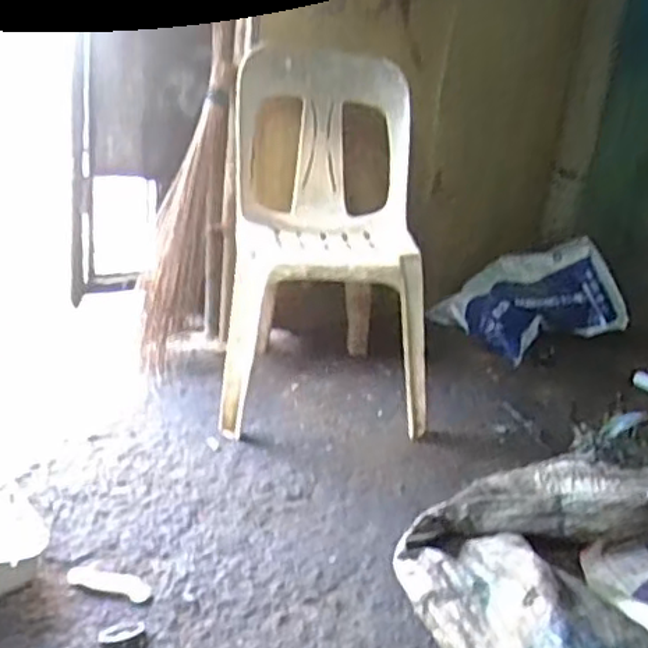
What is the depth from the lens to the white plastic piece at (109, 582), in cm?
125.4
